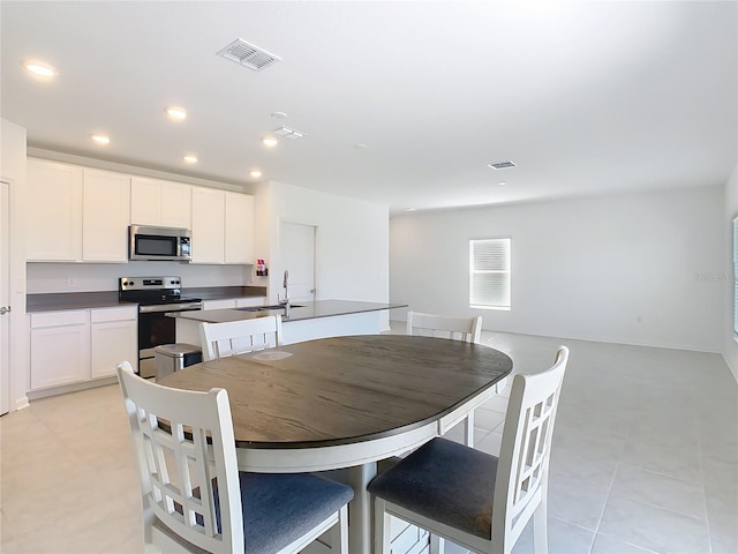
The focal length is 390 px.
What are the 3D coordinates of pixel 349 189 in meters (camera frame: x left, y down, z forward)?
(0.30, -1.39, 6.17)

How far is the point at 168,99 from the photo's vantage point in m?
2.91

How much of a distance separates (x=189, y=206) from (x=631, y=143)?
512 cm

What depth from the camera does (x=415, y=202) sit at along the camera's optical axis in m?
7.41

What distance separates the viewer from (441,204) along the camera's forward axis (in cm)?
767

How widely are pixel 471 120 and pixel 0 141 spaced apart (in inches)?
158

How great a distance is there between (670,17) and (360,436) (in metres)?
2.48

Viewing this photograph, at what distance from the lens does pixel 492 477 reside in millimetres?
1369

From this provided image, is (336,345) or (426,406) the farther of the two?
(336,345)

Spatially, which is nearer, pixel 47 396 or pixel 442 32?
pixel 442 32

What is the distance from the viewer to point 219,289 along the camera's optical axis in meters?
5.78

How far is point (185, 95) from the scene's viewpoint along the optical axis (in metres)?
2.83

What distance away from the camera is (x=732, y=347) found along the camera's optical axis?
482 centimetres

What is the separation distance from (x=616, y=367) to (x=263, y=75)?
5288 mm

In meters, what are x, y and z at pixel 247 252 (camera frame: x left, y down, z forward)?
(1.80, -0.37, 5.73)

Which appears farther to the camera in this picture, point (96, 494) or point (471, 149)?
point (471, 149)

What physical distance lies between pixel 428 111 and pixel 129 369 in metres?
2.80

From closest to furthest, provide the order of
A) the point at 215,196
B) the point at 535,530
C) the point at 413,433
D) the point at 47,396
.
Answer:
the point at 413,433 < the point at 535,530 < the point at 47,396 < the point at 215,196

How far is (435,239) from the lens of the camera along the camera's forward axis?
884 cm

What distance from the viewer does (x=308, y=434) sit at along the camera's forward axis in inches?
40.8

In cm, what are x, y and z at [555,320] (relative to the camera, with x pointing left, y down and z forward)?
(-352, 82, 732)

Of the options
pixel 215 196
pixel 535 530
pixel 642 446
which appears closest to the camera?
pixel 535 530

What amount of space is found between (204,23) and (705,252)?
7249 mm
